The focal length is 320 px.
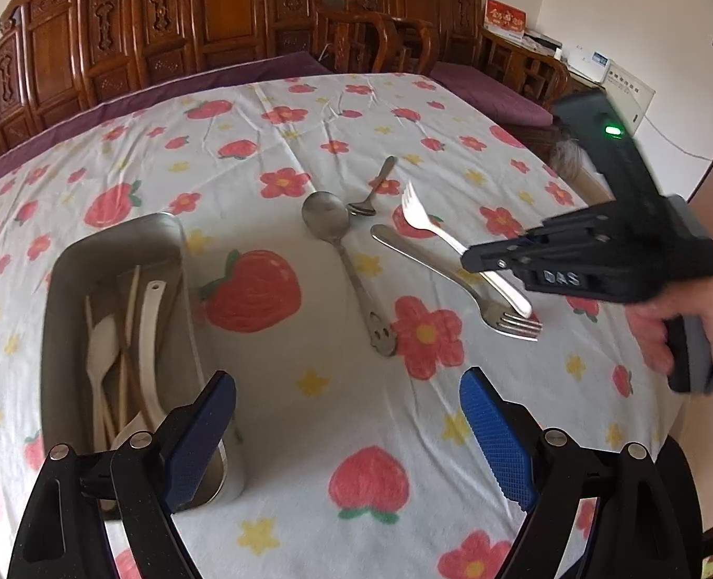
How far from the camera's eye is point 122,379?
17.4 cm

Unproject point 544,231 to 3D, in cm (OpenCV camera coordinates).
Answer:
(13.6, -4.1, 20.2)

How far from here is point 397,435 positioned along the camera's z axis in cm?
19.3

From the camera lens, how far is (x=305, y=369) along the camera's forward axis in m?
0.21

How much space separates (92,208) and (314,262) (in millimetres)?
287

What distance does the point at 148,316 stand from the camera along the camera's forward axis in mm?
191

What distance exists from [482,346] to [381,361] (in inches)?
3.29

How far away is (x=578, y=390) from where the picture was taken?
22.2cm

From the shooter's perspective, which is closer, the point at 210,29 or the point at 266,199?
the point at 266,199

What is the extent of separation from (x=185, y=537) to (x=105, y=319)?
0.570 ft

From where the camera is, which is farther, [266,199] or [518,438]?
[266,199]

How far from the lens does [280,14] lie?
822 millimetres

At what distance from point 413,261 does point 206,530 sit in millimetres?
263

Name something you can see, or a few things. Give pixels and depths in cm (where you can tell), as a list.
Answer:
- metal tray (62, 298)
- large metal spoon (334, 224): 28.1 cm
- small metal spoon (376, 188): 33.2 cm
- metal fork (459, 285): 27.0 cm

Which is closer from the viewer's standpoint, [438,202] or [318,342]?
[318,342]

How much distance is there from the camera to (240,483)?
148 millimetres

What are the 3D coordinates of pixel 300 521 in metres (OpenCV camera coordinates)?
(-0.032, 0.139, 0.154)

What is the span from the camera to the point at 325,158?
1.173 ft
